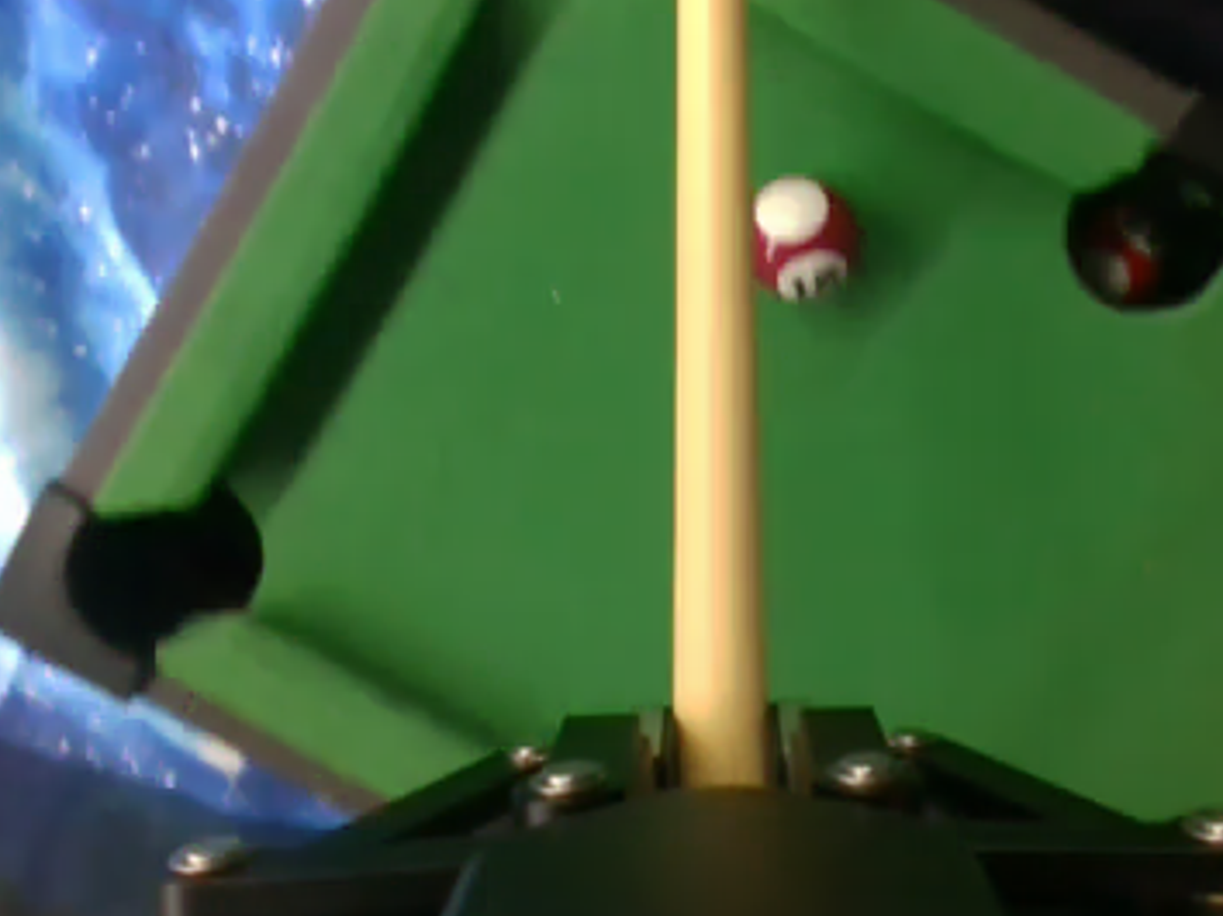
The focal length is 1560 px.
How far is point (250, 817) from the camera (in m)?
0.421
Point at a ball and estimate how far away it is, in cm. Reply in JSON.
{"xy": [799, 216], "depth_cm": 30.6}
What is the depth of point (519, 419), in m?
0.341
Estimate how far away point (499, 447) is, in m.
0.342
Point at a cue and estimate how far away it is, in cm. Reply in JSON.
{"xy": [716, 364], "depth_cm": 18.2}
